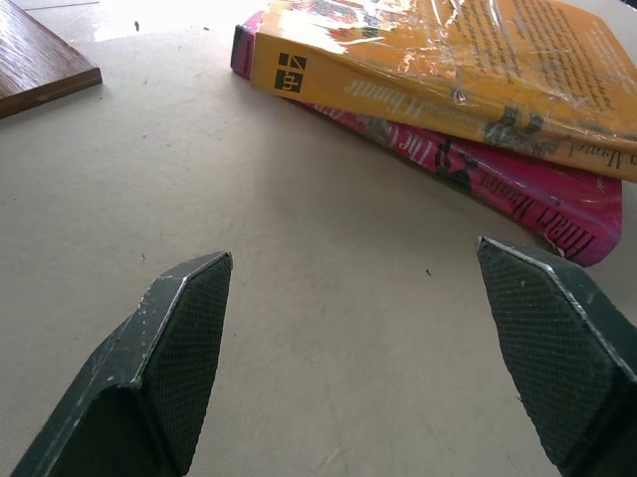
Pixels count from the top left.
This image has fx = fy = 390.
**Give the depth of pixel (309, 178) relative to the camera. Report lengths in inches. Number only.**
7.4

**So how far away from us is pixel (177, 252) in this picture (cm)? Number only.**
14.8

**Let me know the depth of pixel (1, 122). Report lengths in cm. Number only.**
16.3

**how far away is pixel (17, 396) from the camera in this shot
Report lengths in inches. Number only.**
4.3

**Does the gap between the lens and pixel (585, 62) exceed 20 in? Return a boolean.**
false

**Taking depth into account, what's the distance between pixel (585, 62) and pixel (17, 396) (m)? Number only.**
0.290

